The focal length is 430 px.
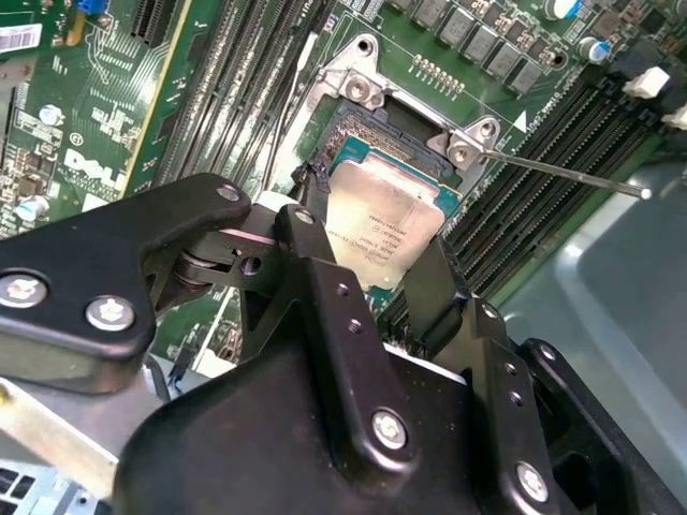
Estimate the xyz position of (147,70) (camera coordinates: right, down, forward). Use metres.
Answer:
(-0.072, -0.068, 0.157)

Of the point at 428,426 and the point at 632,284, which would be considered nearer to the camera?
the point at 428,426

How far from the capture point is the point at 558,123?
6.22 inches

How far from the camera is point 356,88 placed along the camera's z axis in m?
0.155

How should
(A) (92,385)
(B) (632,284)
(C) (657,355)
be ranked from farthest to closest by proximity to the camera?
(B) (632,284), (C) (657,355), (A) (92,385)

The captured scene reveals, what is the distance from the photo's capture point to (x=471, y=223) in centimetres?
18.2

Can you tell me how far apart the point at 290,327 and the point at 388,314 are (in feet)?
0.416

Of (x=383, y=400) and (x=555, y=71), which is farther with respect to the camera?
(x=555, y=71)

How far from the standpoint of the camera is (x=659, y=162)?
6.56 inches

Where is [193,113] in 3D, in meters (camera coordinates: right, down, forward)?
(-0.056, -0.053, 0.161)

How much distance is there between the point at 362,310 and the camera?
8.6cm

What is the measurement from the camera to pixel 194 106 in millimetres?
159

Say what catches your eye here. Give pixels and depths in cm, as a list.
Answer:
- open black socket [370,129]: 16.3 cm
- cpu [392,220]: 15.2 cm
- thin lever [558,173]: 12.5 cm

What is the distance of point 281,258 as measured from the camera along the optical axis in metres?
0.106

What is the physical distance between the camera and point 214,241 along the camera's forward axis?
102mm

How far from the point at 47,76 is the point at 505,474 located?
19.3 centimetres

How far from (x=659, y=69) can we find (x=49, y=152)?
22.8 centimetres

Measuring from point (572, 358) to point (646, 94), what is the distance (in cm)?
9.7
